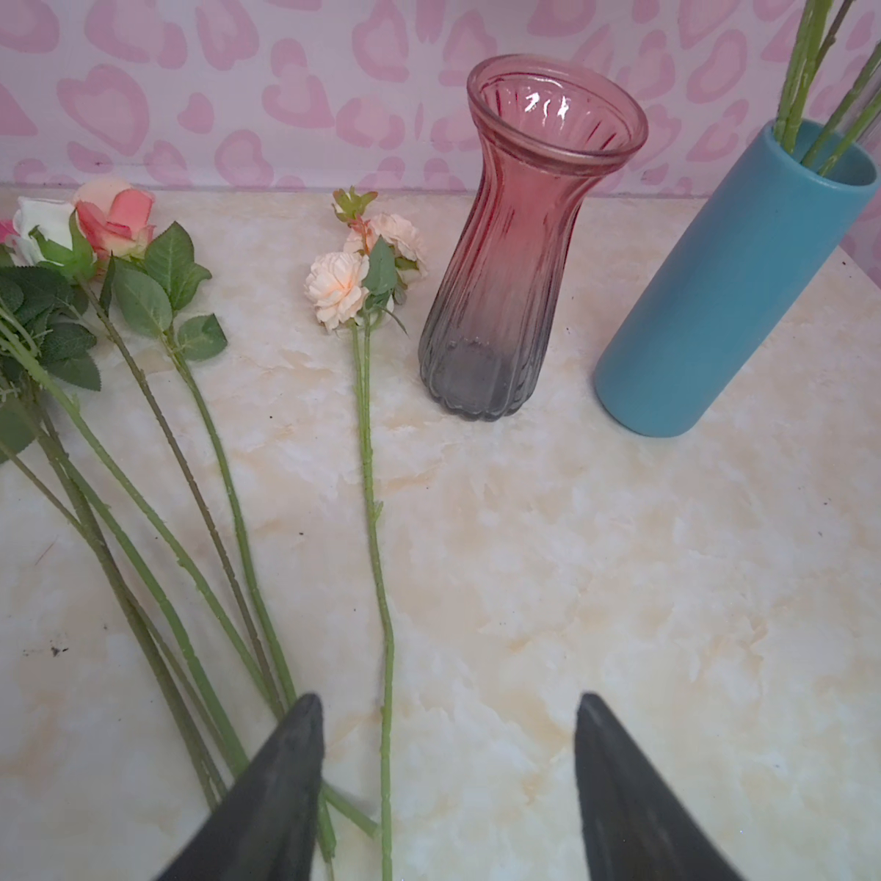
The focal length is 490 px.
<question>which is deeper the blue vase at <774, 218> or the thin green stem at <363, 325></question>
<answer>In this photo, of the blue vase at <774, 218> and the thin green stem at <363, 325>, the more distant one is the thin green stem.</answer>
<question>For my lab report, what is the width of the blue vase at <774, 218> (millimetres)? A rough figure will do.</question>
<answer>The span of the blue vase at <774, 218> from edge to edge is 82 millimetres.</answer>
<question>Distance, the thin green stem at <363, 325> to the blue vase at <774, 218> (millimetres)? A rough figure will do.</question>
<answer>The estimated distance from the blue vase at <774, 218> to the thin green stem at <363, 325> is 301 millimetres.</answer>
